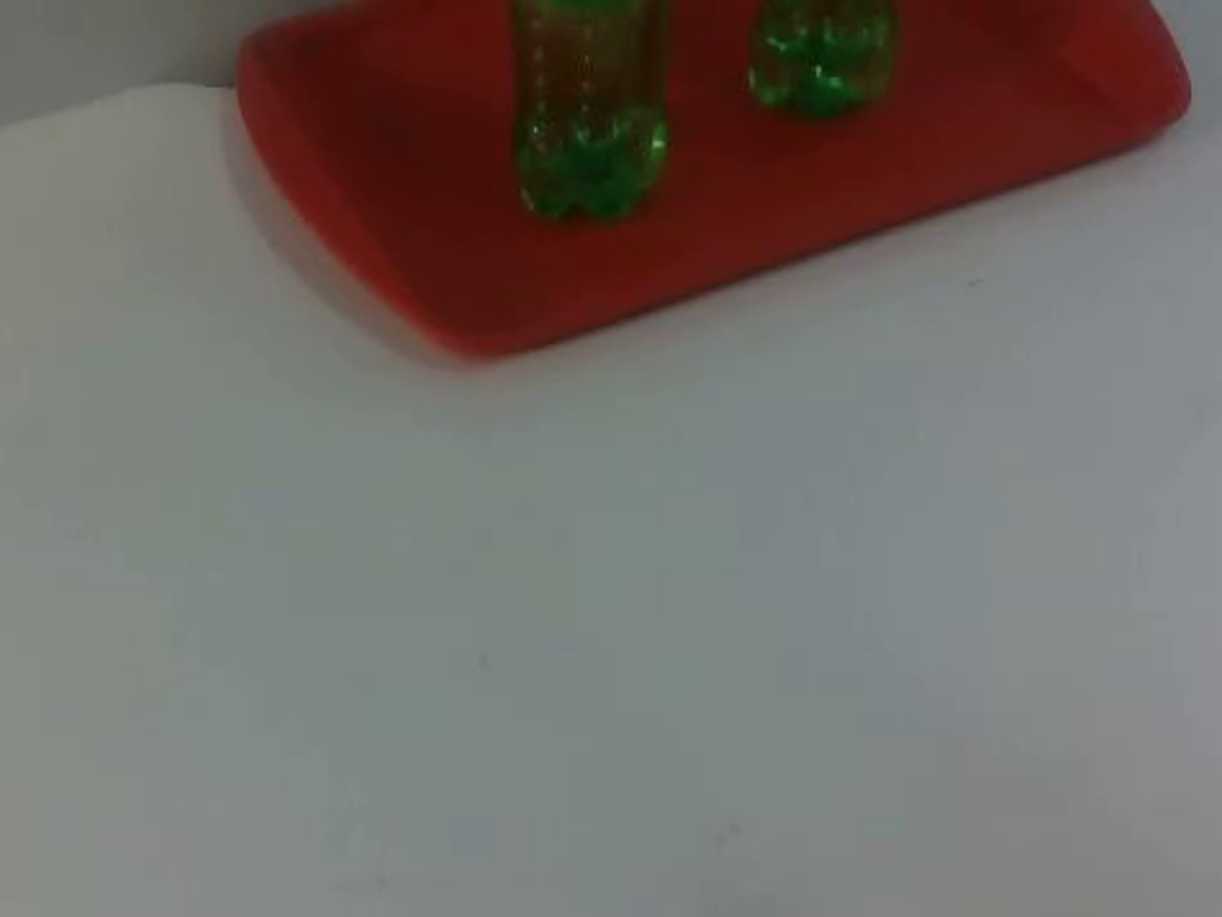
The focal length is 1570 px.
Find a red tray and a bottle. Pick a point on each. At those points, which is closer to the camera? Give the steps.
Red tray: pixel (378, 98), depth ≈ 71.4 cm
Bottle: pixel (591, 52), depth ≈ 59.1 cm
Depths: 59.1 < 71.4
Closer to the camera: bottle
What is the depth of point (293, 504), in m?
0.562
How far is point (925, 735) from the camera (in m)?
0.482
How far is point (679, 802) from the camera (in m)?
0.472
